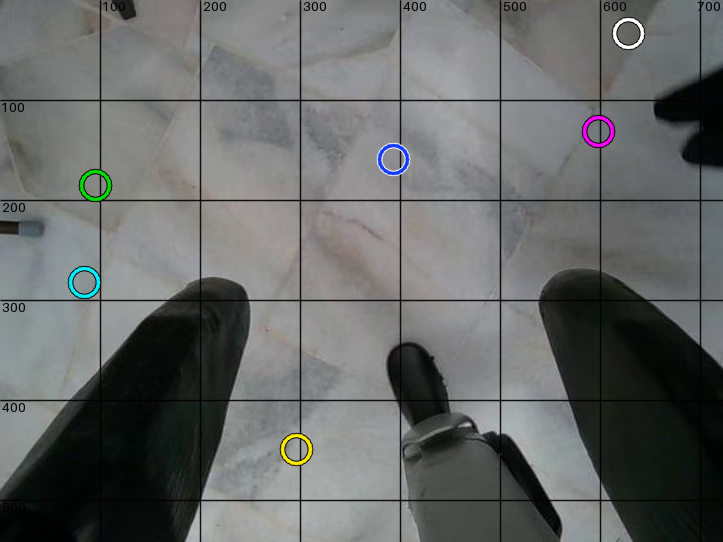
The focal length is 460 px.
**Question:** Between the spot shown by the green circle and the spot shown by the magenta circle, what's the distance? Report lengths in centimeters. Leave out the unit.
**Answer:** 74.7

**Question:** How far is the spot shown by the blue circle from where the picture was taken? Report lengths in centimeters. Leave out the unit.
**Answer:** 66.8

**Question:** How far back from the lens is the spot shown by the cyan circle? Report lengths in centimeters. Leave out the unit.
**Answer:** 69.2

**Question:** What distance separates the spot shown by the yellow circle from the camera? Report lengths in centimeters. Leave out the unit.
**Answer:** 66.1

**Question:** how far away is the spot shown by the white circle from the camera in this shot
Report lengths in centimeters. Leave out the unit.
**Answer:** 65.5

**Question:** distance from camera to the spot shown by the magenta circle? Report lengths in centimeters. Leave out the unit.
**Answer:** 65.5

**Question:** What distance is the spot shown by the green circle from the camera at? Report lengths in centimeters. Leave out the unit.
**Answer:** 69.5

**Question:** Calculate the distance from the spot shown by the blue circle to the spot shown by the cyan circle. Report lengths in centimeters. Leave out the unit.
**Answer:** 49.9

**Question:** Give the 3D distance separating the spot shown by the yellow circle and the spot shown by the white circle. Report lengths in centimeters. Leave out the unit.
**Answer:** 76.4

